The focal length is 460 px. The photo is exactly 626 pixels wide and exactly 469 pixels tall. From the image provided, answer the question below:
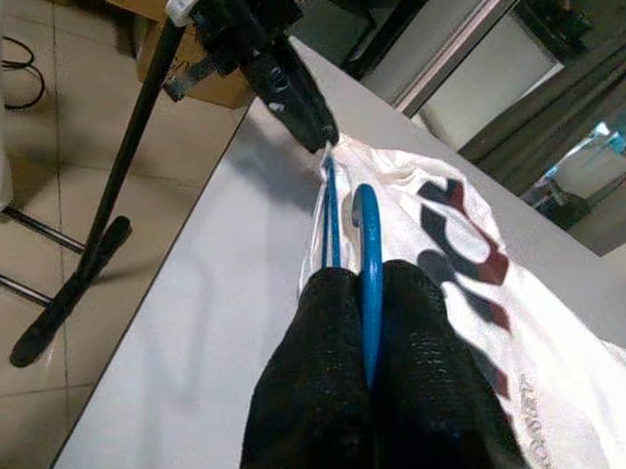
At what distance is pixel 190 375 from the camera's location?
0.696 feet

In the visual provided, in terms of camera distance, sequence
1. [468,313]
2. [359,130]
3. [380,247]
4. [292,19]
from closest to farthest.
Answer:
[380,247], [292,19], [468,313], [359,130]

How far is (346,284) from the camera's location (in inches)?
3.10

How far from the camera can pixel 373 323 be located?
0.07 m

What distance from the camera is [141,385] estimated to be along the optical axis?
0.648ft

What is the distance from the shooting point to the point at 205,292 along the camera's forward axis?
24.4 centimetres

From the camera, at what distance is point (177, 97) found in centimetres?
25.5

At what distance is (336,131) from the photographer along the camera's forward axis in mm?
290

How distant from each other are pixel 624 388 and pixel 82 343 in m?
0.90

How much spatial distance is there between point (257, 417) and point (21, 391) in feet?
3.09

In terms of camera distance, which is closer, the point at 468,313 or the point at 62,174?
the point at 468,313

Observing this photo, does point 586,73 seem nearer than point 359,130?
No

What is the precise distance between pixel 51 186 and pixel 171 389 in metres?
1.05

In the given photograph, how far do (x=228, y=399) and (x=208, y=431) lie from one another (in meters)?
0.02

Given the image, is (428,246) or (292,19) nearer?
(292,19)

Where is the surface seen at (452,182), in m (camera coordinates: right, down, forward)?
(0.141, -0.053, 0.453)

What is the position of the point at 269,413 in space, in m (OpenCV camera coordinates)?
(-0.006, 0.024, 0.061)

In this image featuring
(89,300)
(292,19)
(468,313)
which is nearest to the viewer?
(292,19)

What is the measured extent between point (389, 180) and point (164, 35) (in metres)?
0.36

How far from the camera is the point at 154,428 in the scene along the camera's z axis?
190mm

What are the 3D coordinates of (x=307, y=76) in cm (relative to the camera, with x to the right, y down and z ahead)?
(-0.3, -9.7, 27.6)

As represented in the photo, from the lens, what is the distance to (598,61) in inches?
45.88

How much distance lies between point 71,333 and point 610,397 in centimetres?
90.5
